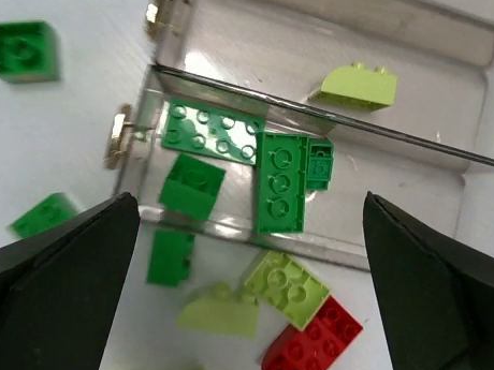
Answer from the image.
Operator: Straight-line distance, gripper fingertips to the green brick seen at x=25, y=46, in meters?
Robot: 0.190m
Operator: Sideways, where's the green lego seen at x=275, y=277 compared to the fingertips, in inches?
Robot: 0.4in right
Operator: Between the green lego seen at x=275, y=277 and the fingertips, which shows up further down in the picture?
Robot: the green lego seen at x=275, y=277
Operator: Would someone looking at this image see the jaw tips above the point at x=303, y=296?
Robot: yes
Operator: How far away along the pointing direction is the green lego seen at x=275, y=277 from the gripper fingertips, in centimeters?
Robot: 2.7cm
